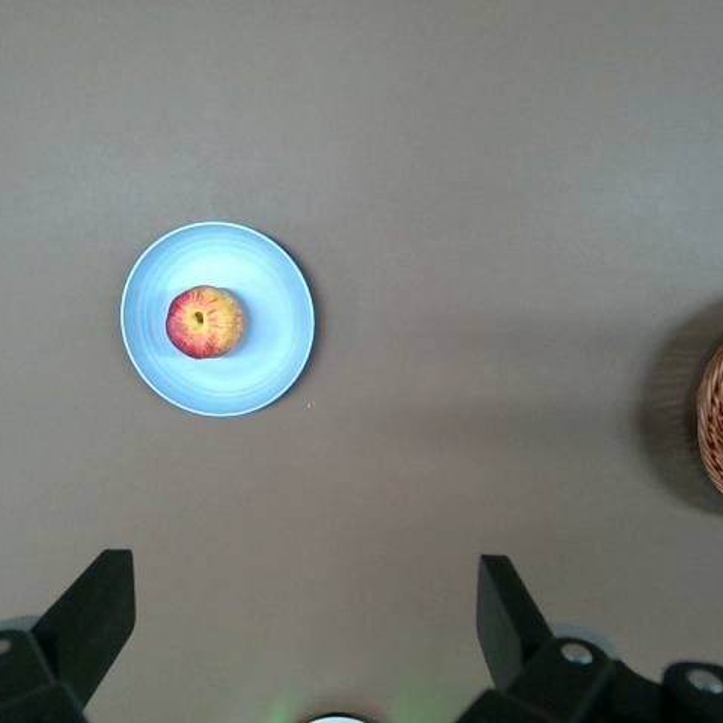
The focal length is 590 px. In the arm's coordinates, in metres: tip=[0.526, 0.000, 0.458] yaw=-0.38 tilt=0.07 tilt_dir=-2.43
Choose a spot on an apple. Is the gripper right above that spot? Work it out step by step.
Apple: at (207, 320)
Spot straight below the gripper: (348, 361)
Gap right in the picture ~ -0.132 m
Gap up in the picture ~ 0.051 m
Picture right, in the arm's axes = (cos(yaw), sin(yaw)) = (cos(-0.38), sin(-0.38)) = (0.929, -0.371)
Picture up, in the arm's axes = (-sin(yaw), cos(yaw)) = (0.371, 0.929)
Move = gap right * picture right + gap up * picture up = -0.132 * (0.929, -0.371) + 0.051 * (0.371, 0.929) = (-0.104, 0.096) m
Target = tip + move = (0.526, 0.000) + (-0.104, 0.096) = (0.422, 0.096) m
Distance to move = sqrt((-0.104)**2 + 0.096**2) = 0.142 m
Lined up (within 0.02 m)? 0.142 >= 0.02, so no
